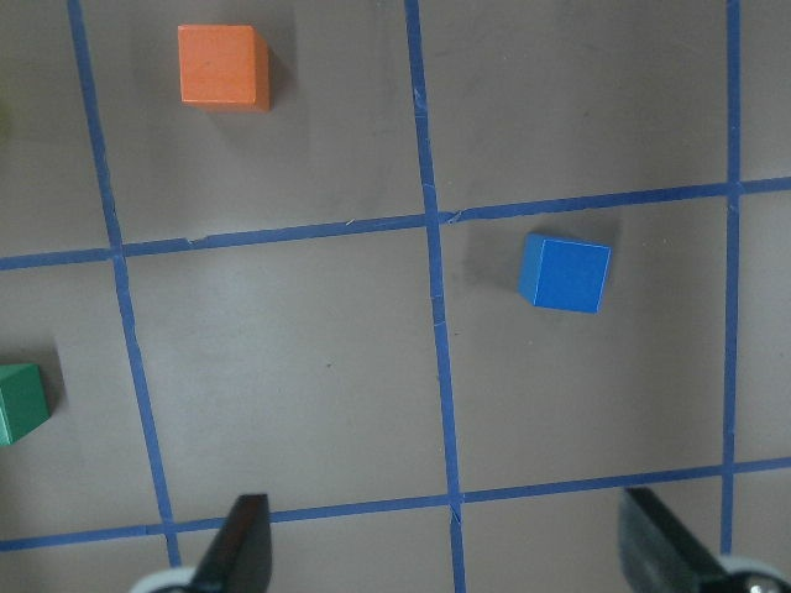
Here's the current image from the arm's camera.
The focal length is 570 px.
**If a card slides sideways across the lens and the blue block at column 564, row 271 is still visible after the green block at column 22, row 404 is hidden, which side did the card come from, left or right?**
left

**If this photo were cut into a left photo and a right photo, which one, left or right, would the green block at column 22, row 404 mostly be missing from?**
right

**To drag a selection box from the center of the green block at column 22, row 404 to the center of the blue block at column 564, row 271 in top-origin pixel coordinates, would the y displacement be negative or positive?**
negative

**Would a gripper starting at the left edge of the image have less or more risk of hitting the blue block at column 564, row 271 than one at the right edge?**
less

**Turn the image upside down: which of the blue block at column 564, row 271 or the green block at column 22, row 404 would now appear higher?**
the green block

